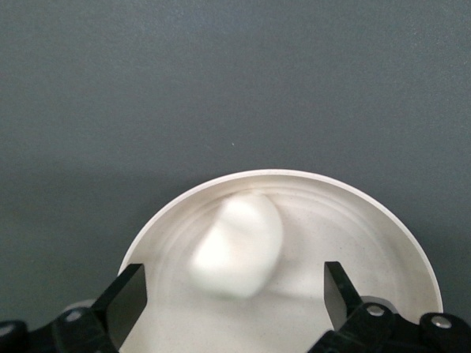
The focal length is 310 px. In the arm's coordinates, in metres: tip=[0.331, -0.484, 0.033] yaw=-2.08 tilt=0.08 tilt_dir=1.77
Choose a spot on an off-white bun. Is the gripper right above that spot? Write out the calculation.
Off-white bun: pixel (237, 246)
Going straight down, the gripper lands at: (241, 259)
Gap right in the picture ≈ -0.002 m
Gap up in the picture ≈ 0.009 m
Picture right, in the arm's axes = (cos(yaw), sin(yaw)) = (cos(-2.08), sin(-2.08)) = (-0.487, -0.873)
Picture up, in the arm's axes = (-sin(yaw), cos(yaw)) = (0.873, -0.487)
Move = gap right × picture right + gap up × picture up = -0.002 × (-0.487, -0.873) + 0.009 × (0.873, -0.487) = (0.009, -0.003) m
Target = tip + move = (0.331, -0.484) + (0.009, -0.003) = (0.340, -0.487) m
Distance to move = √(0.009² + (-0.003)²) = 0.009 m
Lined up (within 0.02 m)? 0.009 < 0.02, so yes
